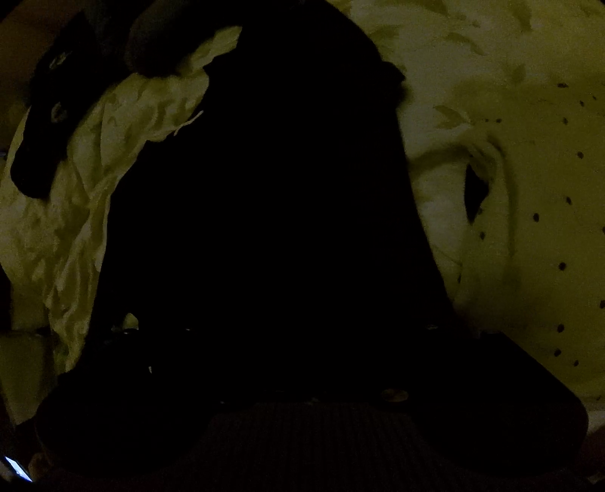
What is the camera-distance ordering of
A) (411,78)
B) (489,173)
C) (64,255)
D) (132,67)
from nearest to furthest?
(489,173) → (411,78) → (132,67) → (64,255)

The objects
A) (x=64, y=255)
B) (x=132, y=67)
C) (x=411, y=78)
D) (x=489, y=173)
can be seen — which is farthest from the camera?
(x=64, y=255)

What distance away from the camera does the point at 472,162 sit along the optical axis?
18.3 centimetres

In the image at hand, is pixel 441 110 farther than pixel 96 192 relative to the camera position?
No

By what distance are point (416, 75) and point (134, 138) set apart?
17.13 inches

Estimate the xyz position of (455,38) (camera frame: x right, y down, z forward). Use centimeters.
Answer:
(13.2, -18.6, 17.8)

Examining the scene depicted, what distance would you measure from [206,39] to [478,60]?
364 millimetres

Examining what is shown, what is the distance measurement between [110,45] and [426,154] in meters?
0.572

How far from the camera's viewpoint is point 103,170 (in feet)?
1.397

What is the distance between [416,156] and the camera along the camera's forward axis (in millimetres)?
222

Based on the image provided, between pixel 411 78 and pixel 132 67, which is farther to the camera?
pixel 132 67

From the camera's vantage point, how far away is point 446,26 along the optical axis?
179mm

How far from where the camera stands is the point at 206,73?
32.4cm

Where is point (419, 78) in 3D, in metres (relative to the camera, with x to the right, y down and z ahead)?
(0.097, -0.144, 0.201)

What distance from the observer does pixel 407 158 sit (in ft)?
0.738

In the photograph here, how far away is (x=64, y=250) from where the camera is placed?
1.512ft

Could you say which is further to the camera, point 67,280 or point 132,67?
point 67,280

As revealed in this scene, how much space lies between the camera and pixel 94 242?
1.489 feet

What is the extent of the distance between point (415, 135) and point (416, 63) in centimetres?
7.0

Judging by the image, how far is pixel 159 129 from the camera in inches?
15.16

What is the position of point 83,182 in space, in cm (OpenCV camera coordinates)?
(-44.8, -12.6, 42.6)

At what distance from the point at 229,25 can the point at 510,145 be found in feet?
1.246

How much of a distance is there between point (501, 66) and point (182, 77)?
0.436 metres
